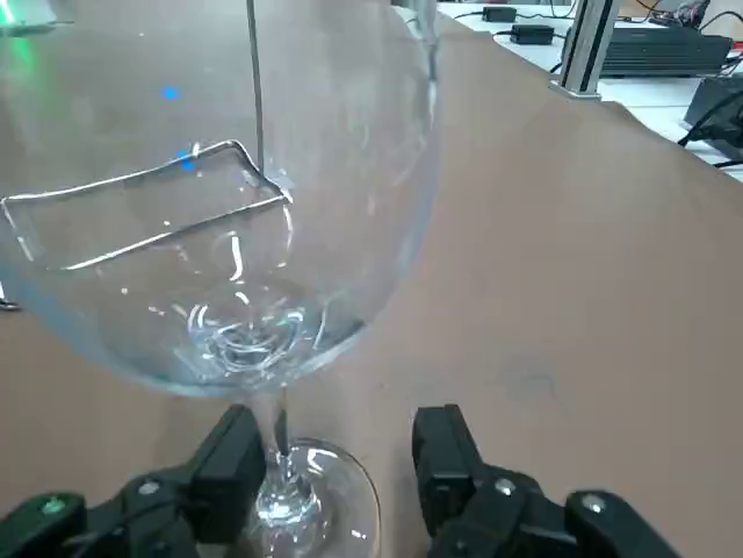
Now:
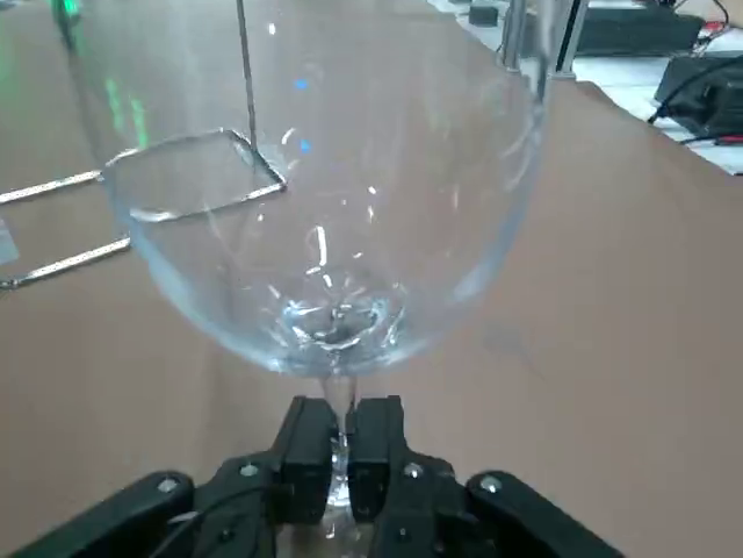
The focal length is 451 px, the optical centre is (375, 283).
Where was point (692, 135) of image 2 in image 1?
[727, 158]
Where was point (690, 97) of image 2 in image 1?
[723, 119]
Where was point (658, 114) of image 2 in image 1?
[690, 136]
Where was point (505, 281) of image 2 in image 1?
[533, 312]
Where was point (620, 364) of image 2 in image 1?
[662, 408]
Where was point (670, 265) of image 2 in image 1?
[711, 298]
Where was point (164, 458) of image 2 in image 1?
hidden
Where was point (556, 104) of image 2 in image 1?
[581, 125]
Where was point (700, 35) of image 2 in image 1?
[729, 56]
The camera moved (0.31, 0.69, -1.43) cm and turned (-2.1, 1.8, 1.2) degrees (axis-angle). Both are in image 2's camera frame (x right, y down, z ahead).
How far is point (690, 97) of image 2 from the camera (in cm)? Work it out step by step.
Match in image 1: (723, 119)
Lens distortion: small
Without the rotation = (723, 119) rotated by (2.1, -1.8, -1.2) degrees = (702, 97)
Disparity in x = 702 - 690 = 12 px
Pixels from centre = 702 - 375 = 327 px
Depth = (focal length × move right - pixels from centre × move ahead) / disparity = (451 × 0.31 - 327 × (-1.43)) / 12 = (139.81 - (-467.61)) / 12 = 607.42 / 12 = 50.6 cm
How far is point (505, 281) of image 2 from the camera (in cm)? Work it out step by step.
Match in image 1: (533, 312)
Lens distortion: small
Without the rotation = (533, 312) rotated by (2.1, -1.8, -1.2) degrees = (517, 292)
Disparity in x = 517 - 505 = 12 px
Pixels from centre = 517 - 375 = 142 px
Depth = (focal length × move right - pixels from centre × move ahead) / disparity = (451 × 0.31 - 142 × (-1.43)) / 12 = (139.81 - (-203.06)) / 12 = 342.87 / 12 = 28.6 cm
